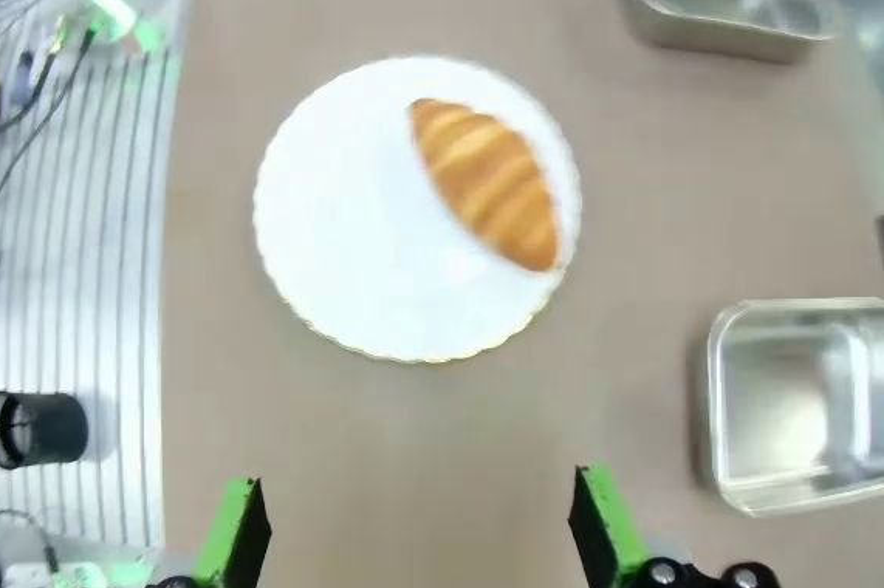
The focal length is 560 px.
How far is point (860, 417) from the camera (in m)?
0.315
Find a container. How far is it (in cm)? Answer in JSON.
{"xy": [799, 404], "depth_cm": 32.7}
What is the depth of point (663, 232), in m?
0.359
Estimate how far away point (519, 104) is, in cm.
36.8
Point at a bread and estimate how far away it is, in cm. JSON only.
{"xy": [485, 181], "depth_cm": 33.5}
